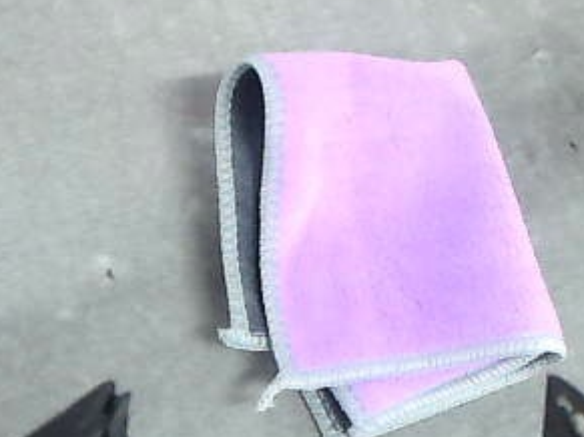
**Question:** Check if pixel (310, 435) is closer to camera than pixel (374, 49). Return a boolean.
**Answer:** true

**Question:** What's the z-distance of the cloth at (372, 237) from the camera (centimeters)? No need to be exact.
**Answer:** In this image, the depth of the cloth at (372, 237) is roughly 35cm.

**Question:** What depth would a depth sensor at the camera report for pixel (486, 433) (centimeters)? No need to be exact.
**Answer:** Pixel (486, 433) has a depth from the camera of 35cm.

